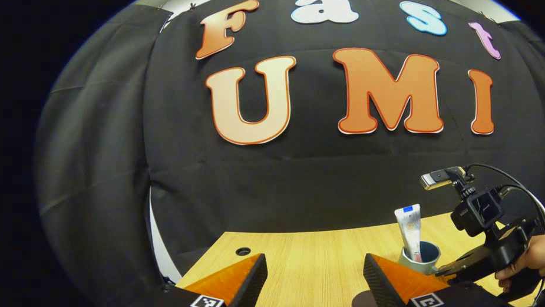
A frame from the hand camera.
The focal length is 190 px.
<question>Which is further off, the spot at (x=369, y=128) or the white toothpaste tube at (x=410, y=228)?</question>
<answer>the spot at (x=369, y=128)</answer>
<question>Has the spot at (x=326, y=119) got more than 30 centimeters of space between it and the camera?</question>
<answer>yes</answer>
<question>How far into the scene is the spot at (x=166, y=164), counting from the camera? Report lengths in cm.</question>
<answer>74.7 centimeters</answer>
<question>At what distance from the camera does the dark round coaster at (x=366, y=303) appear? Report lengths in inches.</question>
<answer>10.6 inches</answer>
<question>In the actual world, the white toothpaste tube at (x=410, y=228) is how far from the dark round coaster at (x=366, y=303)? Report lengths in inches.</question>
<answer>9.7 inches</answer>
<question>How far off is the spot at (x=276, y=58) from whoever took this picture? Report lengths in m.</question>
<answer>0.621 meters</answer>
